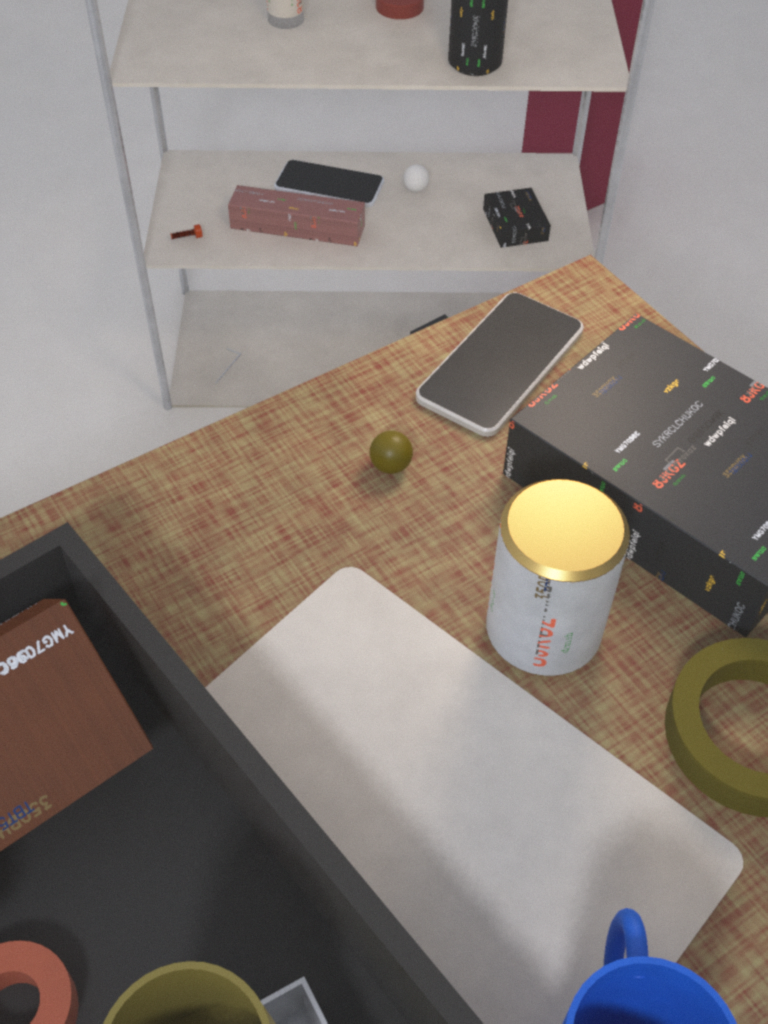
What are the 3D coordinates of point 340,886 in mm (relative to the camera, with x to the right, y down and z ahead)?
(-21, 183, 576)

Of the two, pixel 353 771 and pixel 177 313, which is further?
pixel 177 313

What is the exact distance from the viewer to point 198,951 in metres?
0.63

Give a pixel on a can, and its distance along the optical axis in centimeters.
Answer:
(555,575), 65.3 centimeters

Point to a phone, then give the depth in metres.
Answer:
(499, 364), 0.898 metres

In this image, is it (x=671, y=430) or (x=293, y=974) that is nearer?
(x=293, y=974)

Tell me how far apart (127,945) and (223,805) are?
91mm

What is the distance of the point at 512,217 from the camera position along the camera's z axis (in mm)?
1665

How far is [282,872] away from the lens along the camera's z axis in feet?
2.15

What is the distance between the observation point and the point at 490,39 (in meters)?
1.40

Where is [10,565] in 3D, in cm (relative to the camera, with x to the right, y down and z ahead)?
(-22.0, 3.1, 69.4)

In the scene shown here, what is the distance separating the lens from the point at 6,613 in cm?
71.1

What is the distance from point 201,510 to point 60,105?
6.022 feet

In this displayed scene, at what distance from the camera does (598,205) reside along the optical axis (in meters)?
2.18

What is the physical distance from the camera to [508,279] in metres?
2.06

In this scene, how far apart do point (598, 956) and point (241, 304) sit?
153.5cm

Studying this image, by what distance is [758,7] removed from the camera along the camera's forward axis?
2.65 meters

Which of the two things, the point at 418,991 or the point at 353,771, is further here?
the point at 353,771

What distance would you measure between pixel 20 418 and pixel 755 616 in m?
1.38
